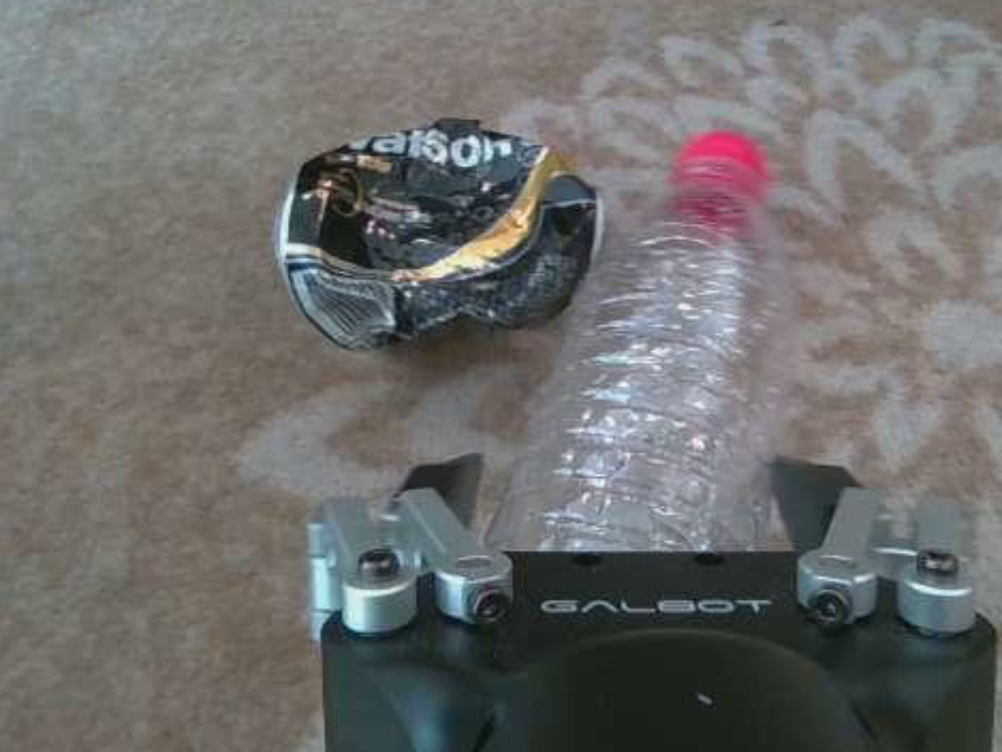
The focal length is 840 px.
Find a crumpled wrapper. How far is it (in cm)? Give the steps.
Location: (434, 257)
Opposite edges: (276, 254), (603, 204)
Span in the image = sqrt((603 - 276)^2 + (254 - 204)^2) = 331 px
True span ≈ 10.0 cm
Depth = focal length * true span / span in the image = 840 * 10.0 / 331 = 25.4 cm
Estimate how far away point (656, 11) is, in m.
0.443
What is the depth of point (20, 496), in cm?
24.6
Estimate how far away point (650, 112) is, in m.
0.376
